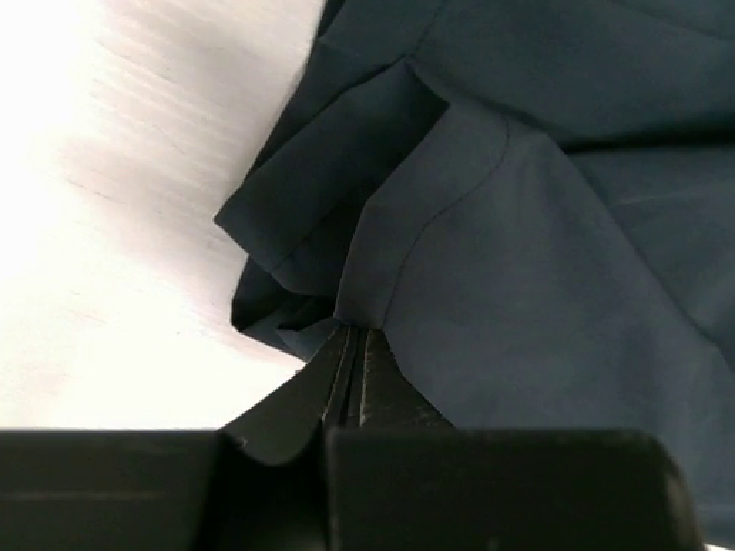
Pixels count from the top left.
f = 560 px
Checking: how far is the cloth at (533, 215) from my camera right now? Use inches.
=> 6.5 in
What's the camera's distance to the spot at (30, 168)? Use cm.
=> 15.6 cm
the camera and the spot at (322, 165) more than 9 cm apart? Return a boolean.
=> true
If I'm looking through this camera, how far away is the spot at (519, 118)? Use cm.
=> 15.0 cm
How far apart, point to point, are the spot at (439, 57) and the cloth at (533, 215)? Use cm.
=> 5.5 cm
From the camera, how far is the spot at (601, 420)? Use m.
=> 0.221 m
